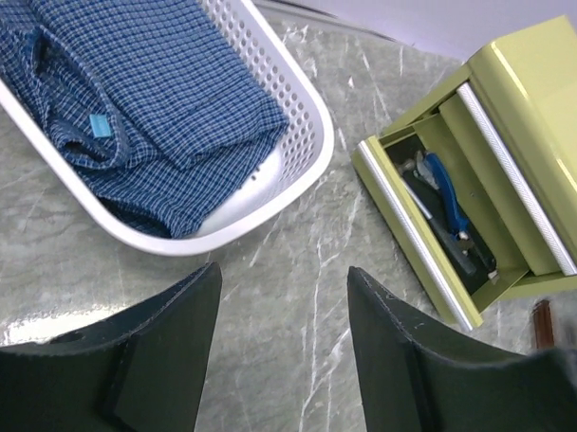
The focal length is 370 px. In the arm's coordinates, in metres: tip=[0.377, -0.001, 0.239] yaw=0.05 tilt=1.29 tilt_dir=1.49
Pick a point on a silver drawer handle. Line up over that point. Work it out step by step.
Silver drawer handle: at (467, 95)
Spot straight below the gripper: (190, 330)
Error right in the picture: about 0.246 m
Error up in the picture: about 0.255 m
Picture right, in the arm's axes = (cos(yaw), sin(yaw)) = (cos(0.05), sin(0.05)) = (0.999, 0.050)
Picture up, in the arm's axes = (-sin(yaw), cos(yaw)) = (-0.050, 0.999)
Move = error right * picture right + error up * picture up = 0.246 * (0.999, 0.050) + 0.255 * (-0.050, 0.999) = (0.233, 0.267) m
Target = tip + move = (0.377, -0.001) + (0.233, 0.267) = (0.610, 0.266) m
Distance to move = sqrt(0.233^2 + 0.267^2) = 0.354 m
Lined up before moving (within 0.02 m)? 0.354 >= 0.02, so no
